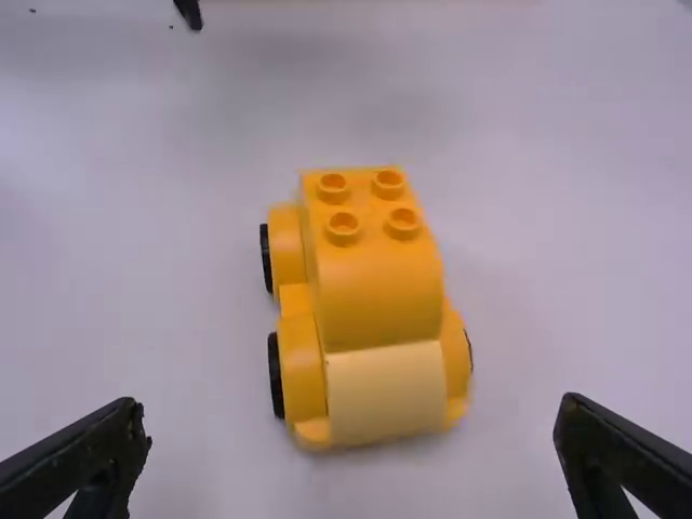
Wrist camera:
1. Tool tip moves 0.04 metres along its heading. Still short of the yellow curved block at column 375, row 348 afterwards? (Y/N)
N
